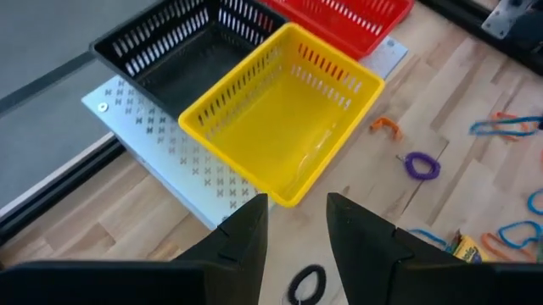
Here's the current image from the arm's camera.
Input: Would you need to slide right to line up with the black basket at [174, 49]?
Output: no
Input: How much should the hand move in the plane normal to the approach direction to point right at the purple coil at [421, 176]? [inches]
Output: right 8.6 inches; down 4.8 inches
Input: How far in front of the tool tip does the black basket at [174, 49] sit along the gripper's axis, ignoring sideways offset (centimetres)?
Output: 22.7 centimetres
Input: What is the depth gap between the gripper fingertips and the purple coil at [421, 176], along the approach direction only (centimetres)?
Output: 29.4 centimetres
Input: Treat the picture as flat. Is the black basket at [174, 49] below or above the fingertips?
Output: above
